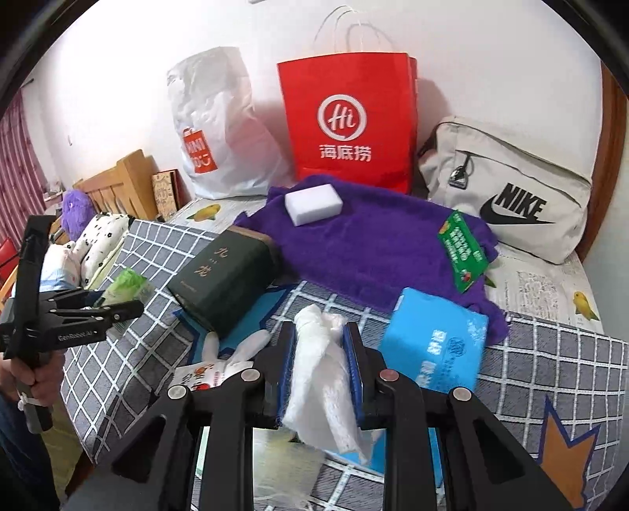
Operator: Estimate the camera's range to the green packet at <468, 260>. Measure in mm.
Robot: 260 mm, roughly.
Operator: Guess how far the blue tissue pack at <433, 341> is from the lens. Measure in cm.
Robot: The camera is 16.7 cm from the blue tissue pack at <433, 341>.
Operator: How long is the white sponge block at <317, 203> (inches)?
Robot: Roughly 3.4 in at its longest.
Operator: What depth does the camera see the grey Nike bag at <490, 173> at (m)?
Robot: Around 0.286 m.
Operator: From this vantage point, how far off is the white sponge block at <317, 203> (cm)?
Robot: Approximately 37.4 cm.
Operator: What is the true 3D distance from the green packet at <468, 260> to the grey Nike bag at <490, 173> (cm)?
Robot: Looks like 16.1 cm.
